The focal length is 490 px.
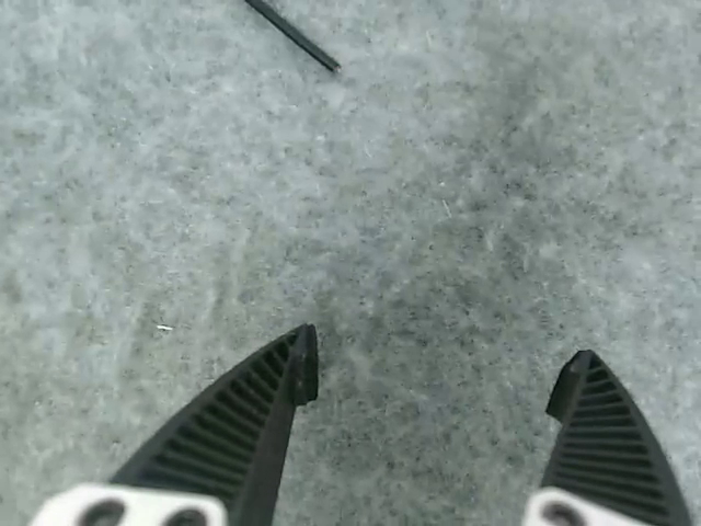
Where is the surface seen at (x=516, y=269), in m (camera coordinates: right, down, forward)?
(0.047, 0.002, 0.150)

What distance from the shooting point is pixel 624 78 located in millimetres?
163

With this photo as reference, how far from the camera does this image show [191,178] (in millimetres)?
148

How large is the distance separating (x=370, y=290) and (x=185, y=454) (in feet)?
0.241

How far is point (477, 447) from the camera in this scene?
14.0 centimetres

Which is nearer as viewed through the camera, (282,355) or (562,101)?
(282,355)

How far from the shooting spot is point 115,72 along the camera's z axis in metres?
0.152

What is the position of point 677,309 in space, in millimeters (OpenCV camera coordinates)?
(97, 14, 151)

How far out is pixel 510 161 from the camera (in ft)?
0.511

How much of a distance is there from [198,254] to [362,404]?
2.52 inches

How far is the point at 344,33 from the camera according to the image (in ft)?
0.524

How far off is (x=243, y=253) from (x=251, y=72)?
0.189ft

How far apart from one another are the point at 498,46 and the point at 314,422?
5.17 inches

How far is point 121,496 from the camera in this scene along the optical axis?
0.072m

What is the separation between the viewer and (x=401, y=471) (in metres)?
0.137

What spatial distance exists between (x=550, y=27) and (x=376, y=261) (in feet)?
0.323

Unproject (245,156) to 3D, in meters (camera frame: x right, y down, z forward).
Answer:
(-0.035, -0.033, 0.150)

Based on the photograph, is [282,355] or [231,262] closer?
[282,355]

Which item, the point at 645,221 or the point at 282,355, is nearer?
the point at 282,355

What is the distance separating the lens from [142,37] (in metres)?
0.155

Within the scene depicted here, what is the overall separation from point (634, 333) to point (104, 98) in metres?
0.175
